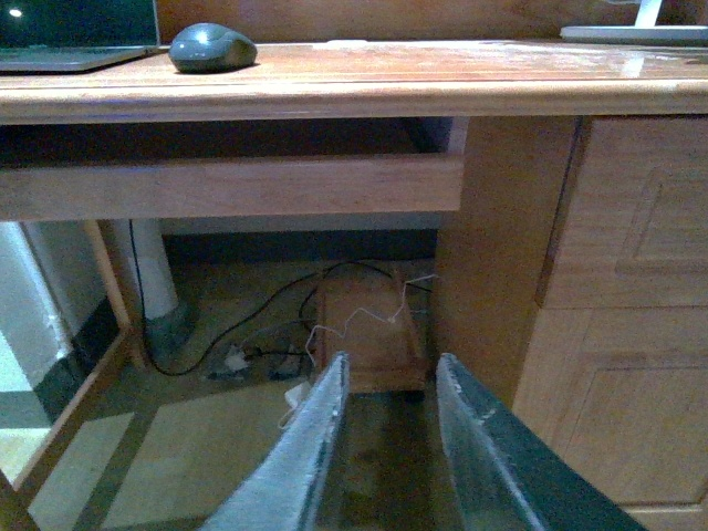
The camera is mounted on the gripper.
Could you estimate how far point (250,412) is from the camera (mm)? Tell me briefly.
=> It's 1038mm away.
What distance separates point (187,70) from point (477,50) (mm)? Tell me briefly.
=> About 364mm, straight-line.
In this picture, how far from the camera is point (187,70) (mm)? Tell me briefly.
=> The depth is 411mm.
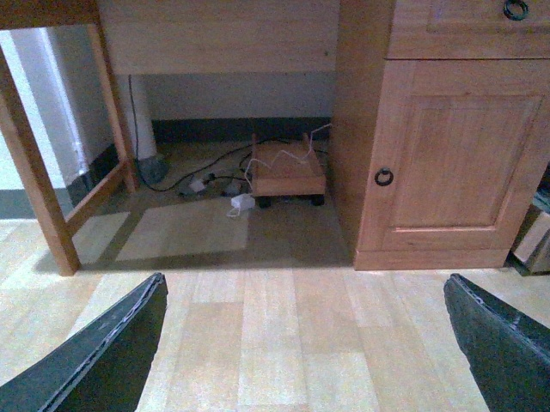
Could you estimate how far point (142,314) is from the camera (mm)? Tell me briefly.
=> It's 83mm away.
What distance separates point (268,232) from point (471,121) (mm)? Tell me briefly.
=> About 618mm, straight-line.
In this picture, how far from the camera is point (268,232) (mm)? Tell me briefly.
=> The depth is 1074mm.
